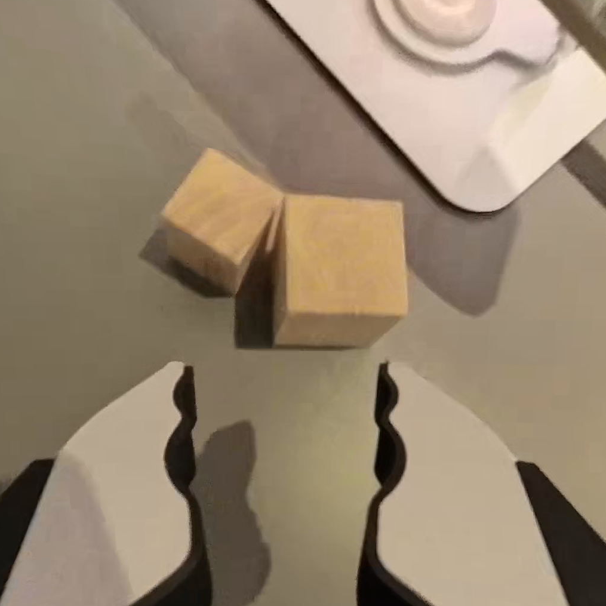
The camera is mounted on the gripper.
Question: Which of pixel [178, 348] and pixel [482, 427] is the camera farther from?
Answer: pixel [178, 348]

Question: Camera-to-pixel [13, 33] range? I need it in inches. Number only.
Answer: 10.8

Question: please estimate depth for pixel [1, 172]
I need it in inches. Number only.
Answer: 9.7

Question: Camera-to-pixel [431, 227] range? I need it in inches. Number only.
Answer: 11.0

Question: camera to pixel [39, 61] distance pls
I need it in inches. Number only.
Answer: 10.7

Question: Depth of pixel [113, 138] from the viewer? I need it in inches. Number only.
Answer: 10.4

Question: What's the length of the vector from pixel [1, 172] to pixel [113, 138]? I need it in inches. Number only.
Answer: 2.2

